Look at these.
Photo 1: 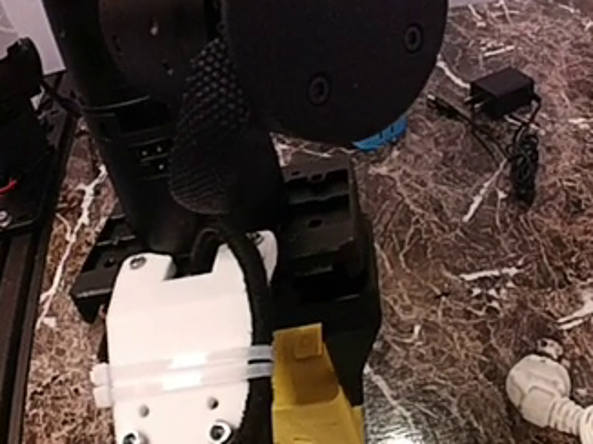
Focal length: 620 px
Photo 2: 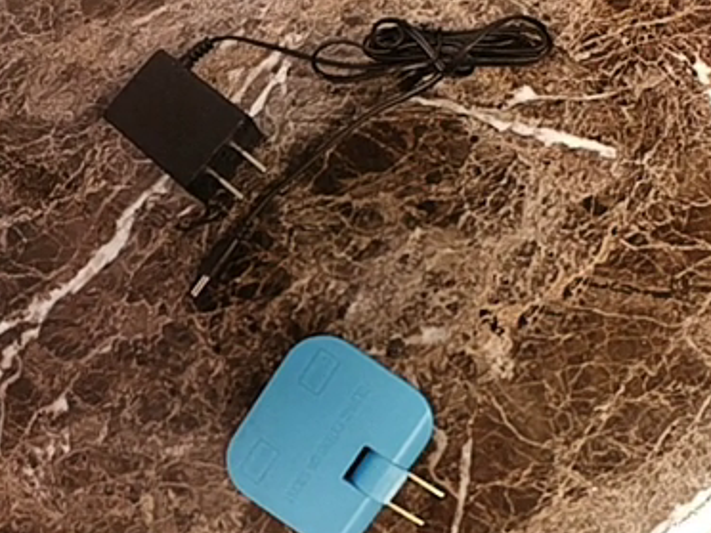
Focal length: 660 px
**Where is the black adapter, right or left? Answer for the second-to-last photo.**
Right.

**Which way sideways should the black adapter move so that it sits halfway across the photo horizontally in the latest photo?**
Right.

